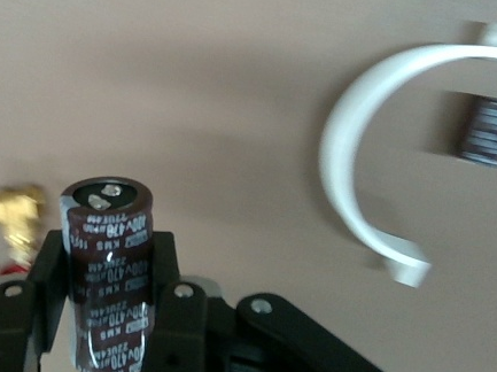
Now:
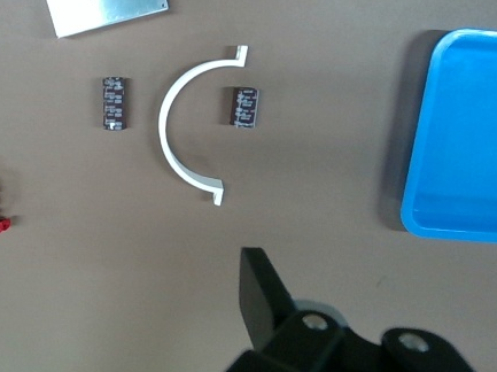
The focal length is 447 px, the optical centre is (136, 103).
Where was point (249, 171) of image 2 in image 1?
[454, 231]
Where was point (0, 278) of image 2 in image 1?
hidden
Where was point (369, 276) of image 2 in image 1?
out of view
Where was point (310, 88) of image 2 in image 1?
out of view
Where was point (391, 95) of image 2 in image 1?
out of view
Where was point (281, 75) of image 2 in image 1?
out of view
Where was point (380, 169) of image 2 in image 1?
out of view
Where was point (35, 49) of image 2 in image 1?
out of view
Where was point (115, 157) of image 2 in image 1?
[243, 184]
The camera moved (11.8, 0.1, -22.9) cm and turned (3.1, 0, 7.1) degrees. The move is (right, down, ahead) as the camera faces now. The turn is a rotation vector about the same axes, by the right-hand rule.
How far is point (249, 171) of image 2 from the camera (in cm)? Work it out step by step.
Same point in image 1: (454, 231)
Lens distortion: small
Corrected for the turn = (454, 231) rotated by (-3.1, 0, -7.1) degrees = (474, 216)
Parallax in x = 474 − 249 = 225 px
Pixels from centre = 474 − 136 = 338 px
Depth = (focal length × move right − pixels from centre × move ahead) ÷ parallax = (447 × 11.8 − 338 × (-22.9)) ÷ 225 = (5274.6 − (-7740.2)) ÷ 225 = 13014.8 ÷ 225 = 57.8 cm
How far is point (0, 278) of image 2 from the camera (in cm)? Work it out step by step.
Same point in image 1: hidden, so can't triangulate
Depth ≈ 59.4 cm
